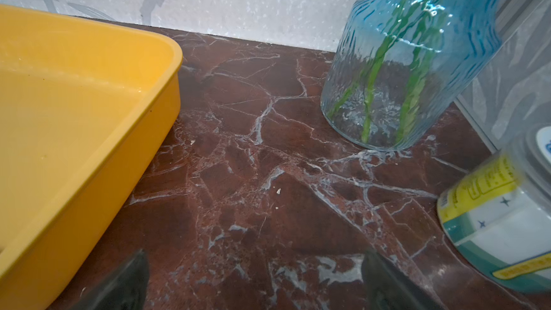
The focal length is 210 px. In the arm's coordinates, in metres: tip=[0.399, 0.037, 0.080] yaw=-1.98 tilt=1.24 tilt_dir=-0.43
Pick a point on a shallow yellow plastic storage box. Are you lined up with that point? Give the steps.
Shallow yellow plastic storage box: at (69, 99)
Spot straight below the gripper: (248, 294)
Gap right in the picture ≈ -0.215 m
Gap up in the picture ≈ 0.173 m
Picture right, in the arm's axes = (cos(yaw), sin(yaw)) = (cos(-1.98), sin(-1.98)) = (-0.398, -0.917)
Picture up, in the arm's axes = (-sin(yaw), cos(yaw)) = (0.917, -0.398)
Move = gap right × picture right + gap up × picture up = -0.215 × (-0.398, -0.917) + 0.173 × (0.917, -0.398) = (0.244, 0.128) m
Target = tip + move = (0.399, 0.037) + (0.244, 0.128) = (0.643, 0.165) m
Distance to move = √(0.244² + 0.128²) = 0.276 m
Lined up (within 0.02 m)? 0.276 ≥ 0.02, so no
